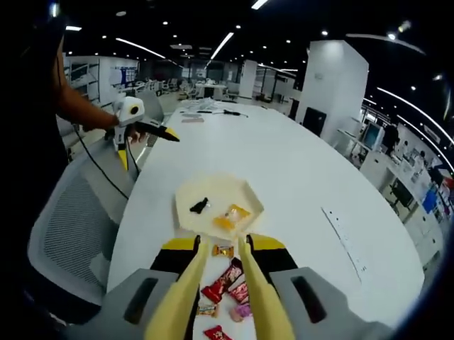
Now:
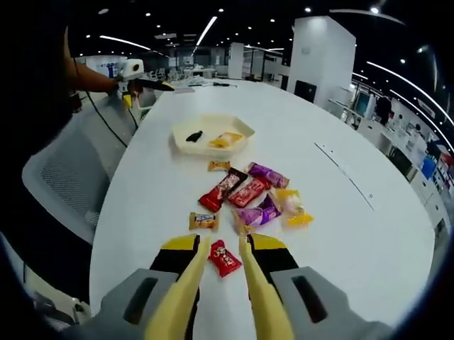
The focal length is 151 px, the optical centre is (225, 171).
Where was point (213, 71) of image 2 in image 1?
[225, 88]
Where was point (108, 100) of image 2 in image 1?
[107, 141]
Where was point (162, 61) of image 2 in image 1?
[176, 71]
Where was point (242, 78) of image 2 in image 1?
[253, 97]
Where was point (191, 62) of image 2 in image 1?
[203, 75]
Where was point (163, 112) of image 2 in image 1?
[167, 153]
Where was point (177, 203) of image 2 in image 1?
hidden
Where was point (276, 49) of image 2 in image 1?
[289, 70]
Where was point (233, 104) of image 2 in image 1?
[243, 148]
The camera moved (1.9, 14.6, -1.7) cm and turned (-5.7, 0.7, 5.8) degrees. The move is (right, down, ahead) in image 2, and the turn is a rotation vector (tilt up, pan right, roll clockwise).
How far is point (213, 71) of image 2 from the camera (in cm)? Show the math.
Match in image 1: (225, 88)
Lens distortion: too large to triangulate
Depth by eye ~ 484.7 cm
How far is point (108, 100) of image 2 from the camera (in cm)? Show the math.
Match in image 1: (107, 141)
Lens distortion: too large to triangulate
Depth by eye ~ 33.8 cm
